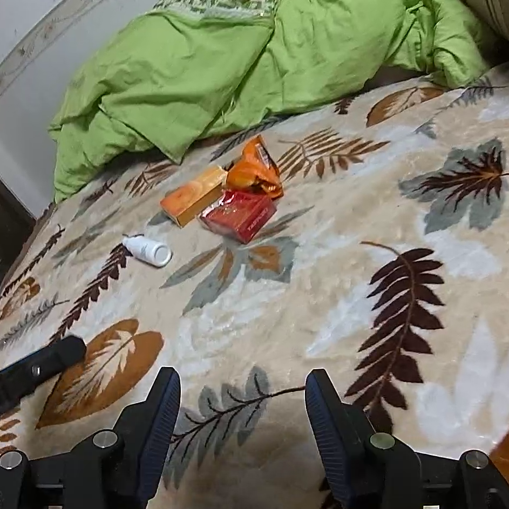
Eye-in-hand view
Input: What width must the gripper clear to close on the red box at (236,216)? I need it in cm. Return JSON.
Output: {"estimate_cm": 6.4}
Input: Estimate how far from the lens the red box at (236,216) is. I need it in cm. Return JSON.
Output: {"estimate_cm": 35.9}
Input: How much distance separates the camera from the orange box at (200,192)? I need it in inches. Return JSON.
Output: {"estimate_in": 17.0}
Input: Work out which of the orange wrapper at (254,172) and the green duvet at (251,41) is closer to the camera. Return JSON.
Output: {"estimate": "orange wrapper"}
